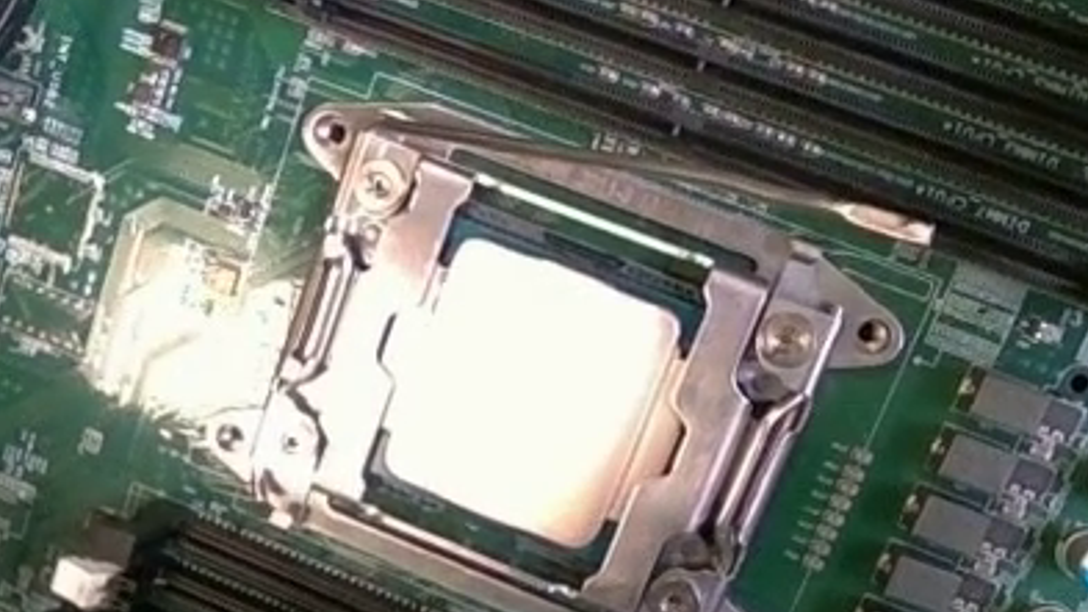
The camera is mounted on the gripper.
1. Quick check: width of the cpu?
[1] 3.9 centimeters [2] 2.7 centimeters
[1]
